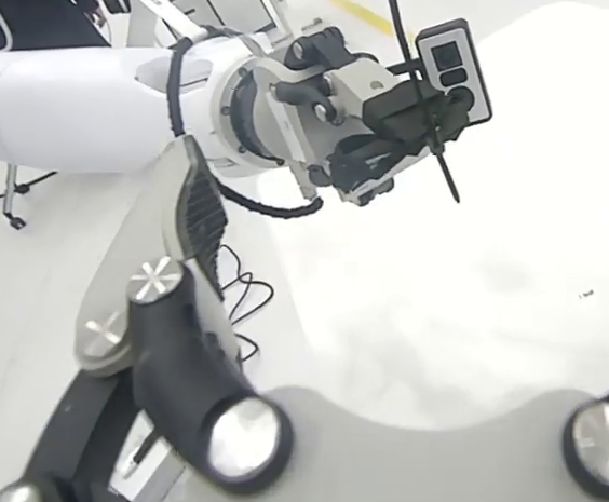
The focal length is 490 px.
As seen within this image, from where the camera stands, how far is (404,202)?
53.7cm

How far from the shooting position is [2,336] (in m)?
2.236

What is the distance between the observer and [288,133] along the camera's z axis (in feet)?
0.901

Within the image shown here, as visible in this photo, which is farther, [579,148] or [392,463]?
[579,148]

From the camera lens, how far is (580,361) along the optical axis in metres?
0.334

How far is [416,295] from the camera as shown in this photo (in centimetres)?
45.0

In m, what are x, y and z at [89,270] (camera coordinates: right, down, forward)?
(-0.806, 0.025, 2.296)

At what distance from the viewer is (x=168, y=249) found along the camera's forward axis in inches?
3.69

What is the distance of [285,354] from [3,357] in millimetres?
1147

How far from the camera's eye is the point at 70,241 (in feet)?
8.441

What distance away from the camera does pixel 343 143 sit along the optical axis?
261mm

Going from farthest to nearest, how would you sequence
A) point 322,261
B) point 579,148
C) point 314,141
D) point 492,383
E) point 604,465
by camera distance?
point 322,261
point 579,148
point 492,383
point 314,141
point 604,465

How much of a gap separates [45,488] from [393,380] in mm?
349

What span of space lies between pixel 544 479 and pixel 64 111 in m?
0.396

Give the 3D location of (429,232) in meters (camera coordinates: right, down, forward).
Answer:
(0.125, -0.017, 0.490)

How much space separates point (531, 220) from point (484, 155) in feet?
0.395

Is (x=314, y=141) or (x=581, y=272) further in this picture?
(x=581, y=272)
